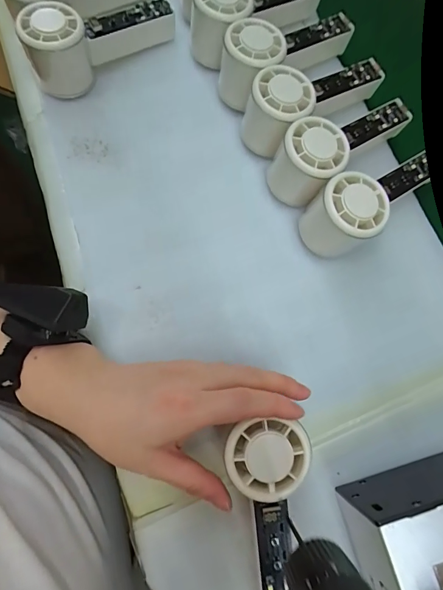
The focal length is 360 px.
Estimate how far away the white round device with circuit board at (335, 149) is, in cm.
33.6
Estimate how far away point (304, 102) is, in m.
0.317
